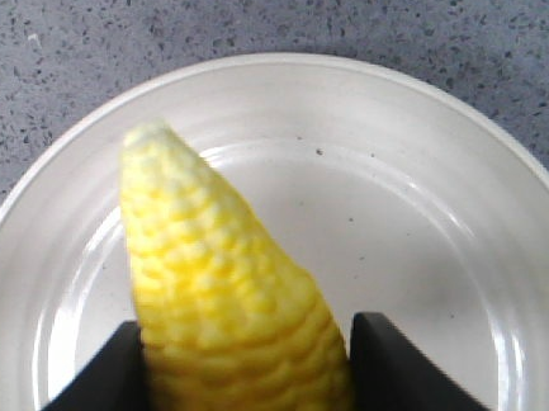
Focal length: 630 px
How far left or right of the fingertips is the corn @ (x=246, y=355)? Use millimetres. 1 millimetre left
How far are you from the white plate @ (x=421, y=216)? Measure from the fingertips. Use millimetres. 94 millimetres
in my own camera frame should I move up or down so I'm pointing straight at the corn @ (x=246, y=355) up
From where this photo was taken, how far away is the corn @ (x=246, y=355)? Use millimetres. 101 millimetres
